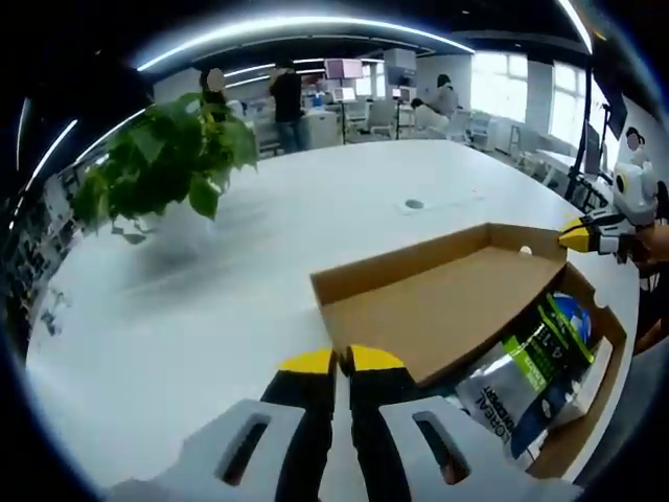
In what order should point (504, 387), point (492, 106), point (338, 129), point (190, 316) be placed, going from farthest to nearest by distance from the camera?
1. point (492, 106)
2. point (338, 129)
3. point (190, 316)
4. point (504, 387)

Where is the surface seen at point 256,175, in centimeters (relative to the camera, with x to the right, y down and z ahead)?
(-29.1, -25.0, 67.7)

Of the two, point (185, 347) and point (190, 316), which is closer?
point (185, 347)

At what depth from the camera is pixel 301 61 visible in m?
3.840

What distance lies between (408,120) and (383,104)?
2.135 feet

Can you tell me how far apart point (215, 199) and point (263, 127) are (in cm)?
285.5

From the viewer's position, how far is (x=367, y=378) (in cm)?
7.8

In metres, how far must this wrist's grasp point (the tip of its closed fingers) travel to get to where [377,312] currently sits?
0.091

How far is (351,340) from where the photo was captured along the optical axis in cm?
17.3

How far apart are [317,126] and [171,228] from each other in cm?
278.4

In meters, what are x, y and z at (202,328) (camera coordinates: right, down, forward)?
(-0.191, 0.108, 0.242)

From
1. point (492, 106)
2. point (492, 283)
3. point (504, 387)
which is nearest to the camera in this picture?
point (504, 387)

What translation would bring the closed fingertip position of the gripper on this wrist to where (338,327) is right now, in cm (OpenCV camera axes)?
(-0.2, 2.3, 7.4)

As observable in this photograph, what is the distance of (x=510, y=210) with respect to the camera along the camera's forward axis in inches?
16.98

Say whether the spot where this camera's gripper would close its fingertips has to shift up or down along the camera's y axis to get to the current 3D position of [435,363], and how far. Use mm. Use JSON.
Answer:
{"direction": "down", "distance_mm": 25}

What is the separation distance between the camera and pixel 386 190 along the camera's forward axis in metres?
0.513

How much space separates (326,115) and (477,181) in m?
2.612

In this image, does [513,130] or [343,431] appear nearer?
[343,431]

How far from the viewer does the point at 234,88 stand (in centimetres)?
388.4

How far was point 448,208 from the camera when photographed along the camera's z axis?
44.0 centimetres

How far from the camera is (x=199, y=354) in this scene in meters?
0.212

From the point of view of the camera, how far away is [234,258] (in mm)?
352

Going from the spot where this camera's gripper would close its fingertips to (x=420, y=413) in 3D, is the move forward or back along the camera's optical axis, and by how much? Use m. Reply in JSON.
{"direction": "back", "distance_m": 0.071}

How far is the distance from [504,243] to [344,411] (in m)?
0.324

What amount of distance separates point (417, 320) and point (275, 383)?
0.140m

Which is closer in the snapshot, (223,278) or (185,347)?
(185,347)

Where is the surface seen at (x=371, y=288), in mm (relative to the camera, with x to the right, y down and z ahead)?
(34, 46, 261)
